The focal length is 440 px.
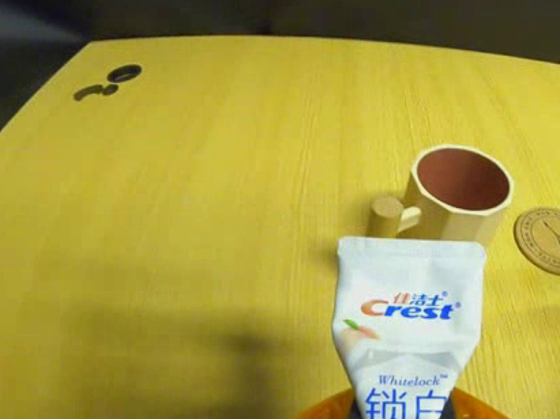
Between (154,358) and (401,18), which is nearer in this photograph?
(154,358)

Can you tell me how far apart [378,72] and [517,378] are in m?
0.49

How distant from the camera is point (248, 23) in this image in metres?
0.61

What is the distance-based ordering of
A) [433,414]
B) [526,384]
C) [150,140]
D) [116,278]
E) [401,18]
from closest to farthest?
[433,414], [526,384], [116,278], [150,140], [401,18]

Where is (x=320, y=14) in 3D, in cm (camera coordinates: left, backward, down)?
(-4.4, -58.7, -32.7)

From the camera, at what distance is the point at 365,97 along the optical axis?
54.4 centimetres

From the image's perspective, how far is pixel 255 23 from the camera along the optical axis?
61.5 centimetres

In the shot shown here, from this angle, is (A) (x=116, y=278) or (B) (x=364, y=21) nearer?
(A) (x=116, y=278)

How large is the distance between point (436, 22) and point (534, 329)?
1.690 ft

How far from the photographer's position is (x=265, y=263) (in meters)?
0.37

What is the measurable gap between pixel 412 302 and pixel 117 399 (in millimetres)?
259

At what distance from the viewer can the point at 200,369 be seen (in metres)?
0.30

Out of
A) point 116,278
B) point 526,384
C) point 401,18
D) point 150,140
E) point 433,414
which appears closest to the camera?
point 433,414

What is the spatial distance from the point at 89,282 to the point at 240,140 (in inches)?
9.43

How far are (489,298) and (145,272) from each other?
29.5 centimetres

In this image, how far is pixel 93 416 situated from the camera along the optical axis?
27.2 cm

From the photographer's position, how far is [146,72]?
23.37 inches

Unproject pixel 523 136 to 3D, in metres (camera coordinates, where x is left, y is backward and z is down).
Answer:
(-0.304, -0.482, -0.107)

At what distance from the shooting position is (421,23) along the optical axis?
0.58m

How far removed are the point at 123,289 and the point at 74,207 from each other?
0.13 metres

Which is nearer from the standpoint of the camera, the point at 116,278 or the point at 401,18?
the point at 116,278

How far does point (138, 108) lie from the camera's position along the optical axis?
53.3 cm

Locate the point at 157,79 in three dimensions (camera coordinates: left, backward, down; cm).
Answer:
(18.3, -57.9, -20.1)
